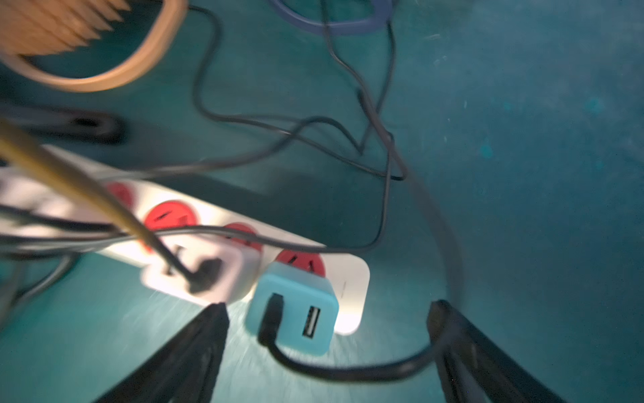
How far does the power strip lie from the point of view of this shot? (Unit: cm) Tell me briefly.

14.8cm, roughly.

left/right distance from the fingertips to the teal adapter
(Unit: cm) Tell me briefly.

Roughly 1.0cm left.

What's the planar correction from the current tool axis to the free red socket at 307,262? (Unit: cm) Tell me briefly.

Move the gripper 1.5cm left and 2.1cm down.

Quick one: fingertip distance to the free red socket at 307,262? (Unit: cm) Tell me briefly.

6.0cm in a straight line.

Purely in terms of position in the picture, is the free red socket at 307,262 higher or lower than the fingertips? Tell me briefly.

The free red socket at 307,262 is higher in the picture.

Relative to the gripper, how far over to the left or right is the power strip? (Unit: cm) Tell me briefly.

Close to 11.2cm left.

